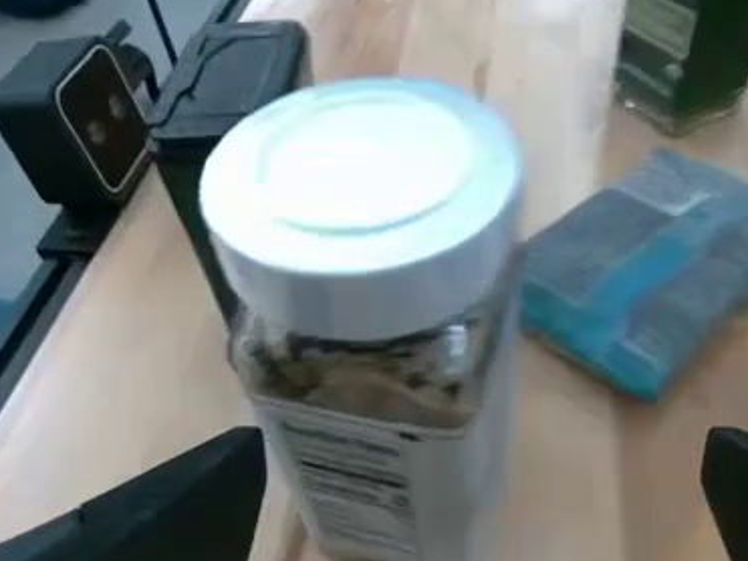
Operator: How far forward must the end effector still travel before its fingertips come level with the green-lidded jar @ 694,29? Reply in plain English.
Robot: 16.5 cm.
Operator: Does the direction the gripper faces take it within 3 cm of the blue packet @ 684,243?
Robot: No.
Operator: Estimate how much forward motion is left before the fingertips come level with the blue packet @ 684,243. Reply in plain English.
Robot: About 10.3 cm.
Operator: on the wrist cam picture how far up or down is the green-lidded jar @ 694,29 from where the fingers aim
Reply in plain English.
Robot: I'd say 8.2 cm up.
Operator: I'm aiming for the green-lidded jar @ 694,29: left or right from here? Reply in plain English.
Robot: Right, no doubt.
